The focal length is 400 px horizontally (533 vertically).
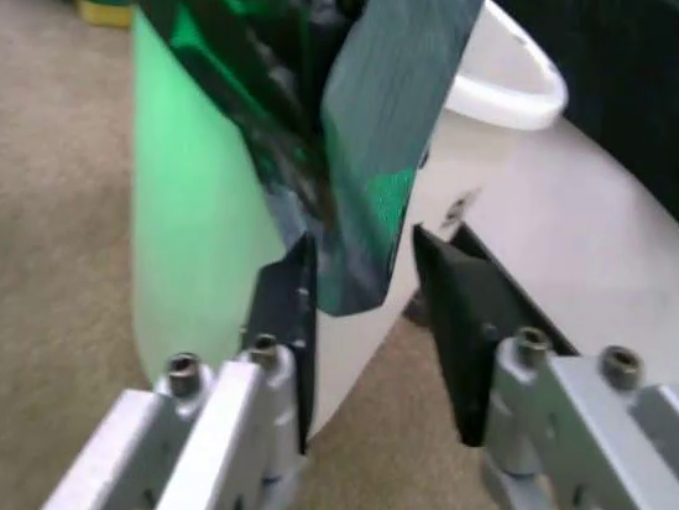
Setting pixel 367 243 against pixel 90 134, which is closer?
pixel 367 243

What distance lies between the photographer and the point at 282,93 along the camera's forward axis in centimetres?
13.0

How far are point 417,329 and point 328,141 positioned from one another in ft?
1.31

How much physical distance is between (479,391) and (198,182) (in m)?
0.15

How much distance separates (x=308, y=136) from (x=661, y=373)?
0.50 meters

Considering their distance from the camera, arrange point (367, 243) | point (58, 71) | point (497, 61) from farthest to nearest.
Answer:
point (58, 71) > point (497, 61) > point (367, 243)

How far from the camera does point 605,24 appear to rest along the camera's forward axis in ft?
1.35

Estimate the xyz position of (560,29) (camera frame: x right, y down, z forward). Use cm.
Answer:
(23.5, -18.0, 43.6)

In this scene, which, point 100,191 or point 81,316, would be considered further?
point 100,191

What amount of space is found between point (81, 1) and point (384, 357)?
574mm

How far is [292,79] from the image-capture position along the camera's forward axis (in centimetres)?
12.9

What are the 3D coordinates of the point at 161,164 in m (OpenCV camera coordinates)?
(-0.093, -0.035, 0.205)

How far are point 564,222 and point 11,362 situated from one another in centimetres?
56.5

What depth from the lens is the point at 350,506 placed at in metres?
0.34

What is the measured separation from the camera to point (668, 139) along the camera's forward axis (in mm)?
404

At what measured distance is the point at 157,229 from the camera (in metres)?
0.23

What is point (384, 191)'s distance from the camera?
0.12m

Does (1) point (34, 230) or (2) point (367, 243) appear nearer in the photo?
(2) point (367, 243)

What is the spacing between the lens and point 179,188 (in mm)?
201

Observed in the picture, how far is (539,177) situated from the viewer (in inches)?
19.96

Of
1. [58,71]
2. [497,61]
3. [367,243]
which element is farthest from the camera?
[58,71]

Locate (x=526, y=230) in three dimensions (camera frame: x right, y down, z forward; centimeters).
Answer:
(24.3, -2.4, 53.5)

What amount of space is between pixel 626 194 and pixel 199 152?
46.4cm
